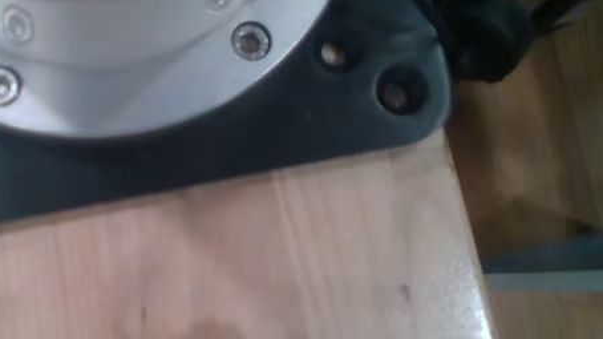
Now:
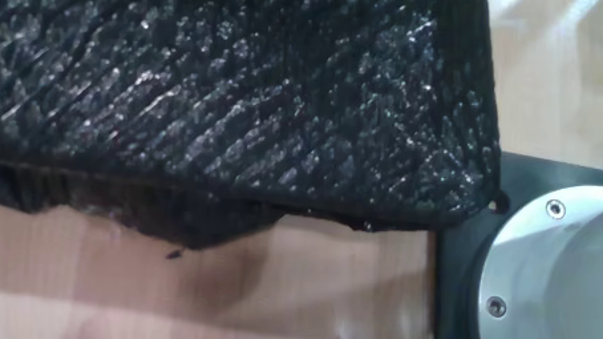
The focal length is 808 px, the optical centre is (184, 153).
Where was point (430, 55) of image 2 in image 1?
out of view
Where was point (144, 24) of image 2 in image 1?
out of view
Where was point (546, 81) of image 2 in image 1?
out of view
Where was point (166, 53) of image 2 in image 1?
out of view
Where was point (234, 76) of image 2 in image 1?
out of view
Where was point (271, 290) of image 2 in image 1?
out of view
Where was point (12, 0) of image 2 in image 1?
out of view
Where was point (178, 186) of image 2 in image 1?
out of view
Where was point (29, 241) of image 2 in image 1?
out of view
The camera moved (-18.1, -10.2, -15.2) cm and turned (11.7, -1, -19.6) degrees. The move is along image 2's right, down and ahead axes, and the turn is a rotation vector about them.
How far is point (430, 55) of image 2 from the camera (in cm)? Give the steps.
In image 1: out of view, so can't triangulate
Depth ≈ 27.1 cm
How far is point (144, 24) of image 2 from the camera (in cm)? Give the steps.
In image 1: out of view, so can't triangulate
Depth ≈ 25.9 cm
